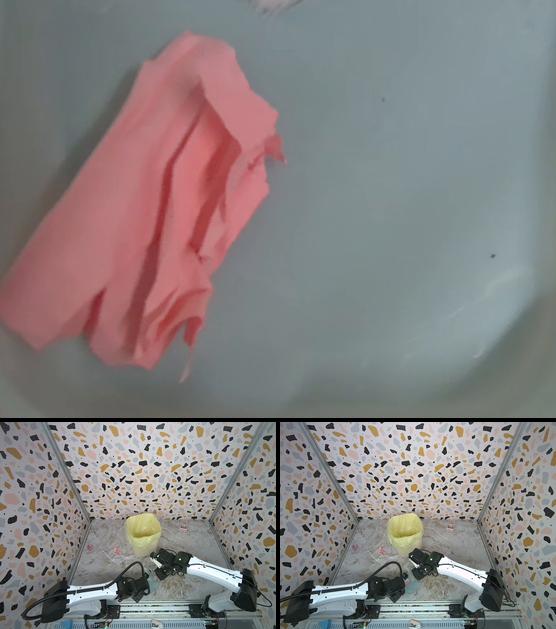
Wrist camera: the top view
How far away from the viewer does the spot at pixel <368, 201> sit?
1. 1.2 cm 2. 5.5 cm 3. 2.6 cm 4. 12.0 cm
4. 12.0 cm

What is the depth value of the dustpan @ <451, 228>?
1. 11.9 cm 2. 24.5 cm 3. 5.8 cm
1. 11.9 cm

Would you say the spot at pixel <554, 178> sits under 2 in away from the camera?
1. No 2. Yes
1. No

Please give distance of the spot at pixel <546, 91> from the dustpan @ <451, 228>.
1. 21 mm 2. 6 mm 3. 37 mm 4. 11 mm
3. 37 mm

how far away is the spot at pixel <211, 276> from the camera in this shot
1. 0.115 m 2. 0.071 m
1. 0.115 m

